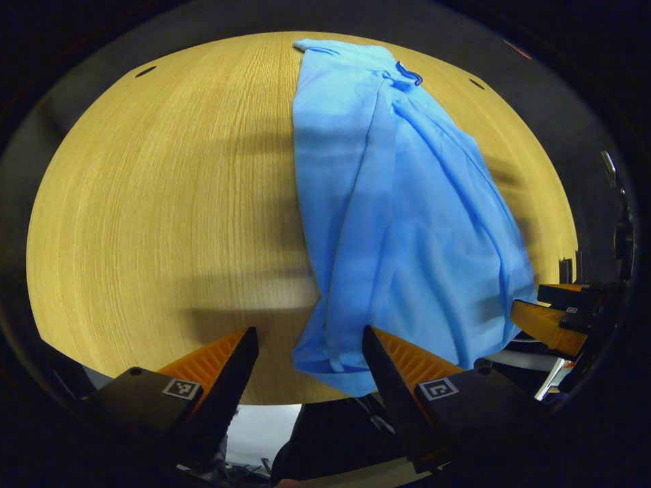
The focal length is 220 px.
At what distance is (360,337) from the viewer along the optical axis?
143 millimetres

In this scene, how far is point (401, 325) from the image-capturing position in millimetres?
153

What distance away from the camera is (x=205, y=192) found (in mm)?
154

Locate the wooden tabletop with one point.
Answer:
(162,224)

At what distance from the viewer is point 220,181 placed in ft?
0.519

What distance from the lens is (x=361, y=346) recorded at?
142 mm

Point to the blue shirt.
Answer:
(392, 224)

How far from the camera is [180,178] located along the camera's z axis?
15.2cm

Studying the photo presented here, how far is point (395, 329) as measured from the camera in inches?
6.00

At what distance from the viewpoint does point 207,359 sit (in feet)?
0.283
